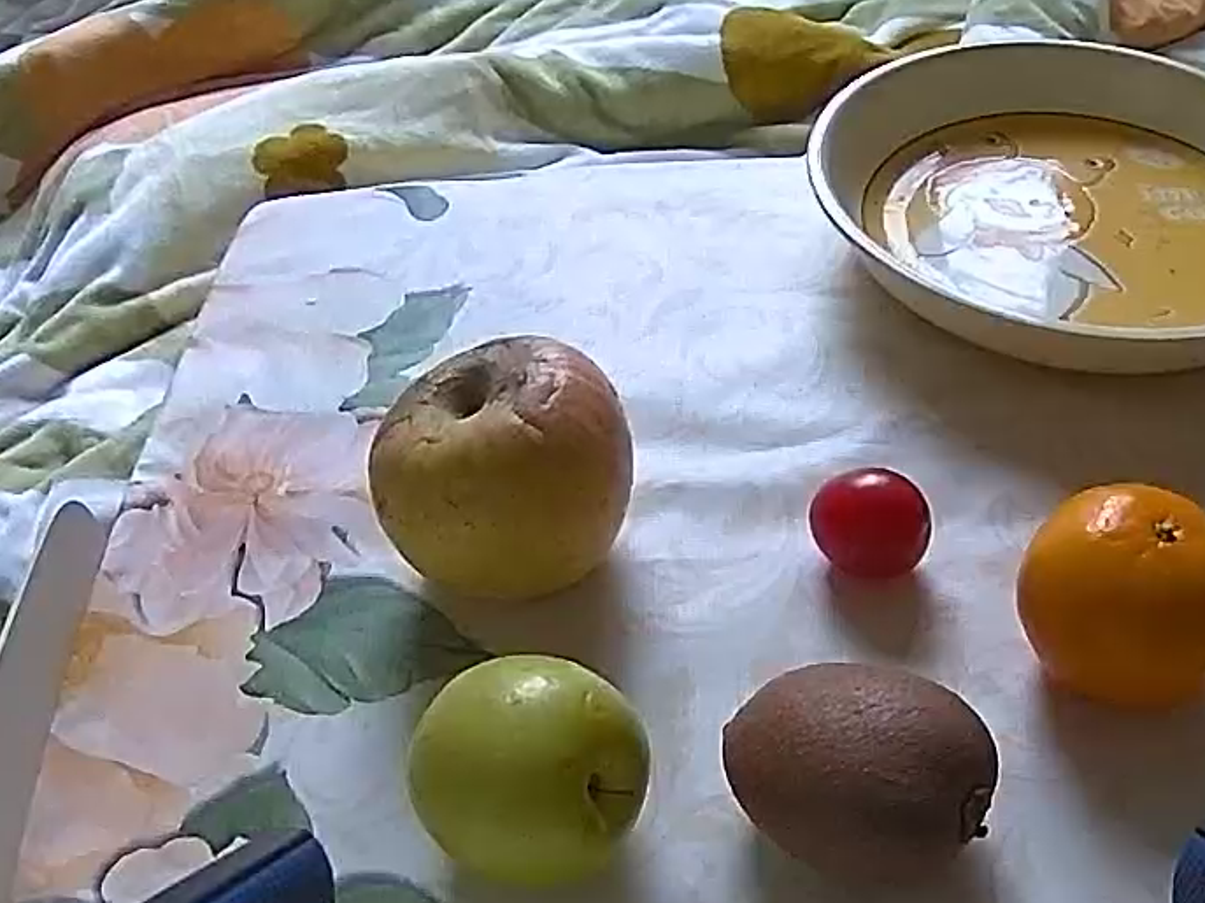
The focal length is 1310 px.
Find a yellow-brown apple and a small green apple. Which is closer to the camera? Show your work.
Yellow-brown apple: pixel (500, 467), depth: about 31.5 cm
Small green apple: pixel (527, 768), depth: about 27.1 cm
Depths: 27.1 < 31.5
Answer: small green apple
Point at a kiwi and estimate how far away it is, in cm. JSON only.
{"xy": [860, 765], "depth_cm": 27.3}
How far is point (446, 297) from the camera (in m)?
0.451
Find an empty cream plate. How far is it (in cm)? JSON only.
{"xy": [1083, 230], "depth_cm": 45.5}
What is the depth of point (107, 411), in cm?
69.6
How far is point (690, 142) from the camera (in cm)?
85.5
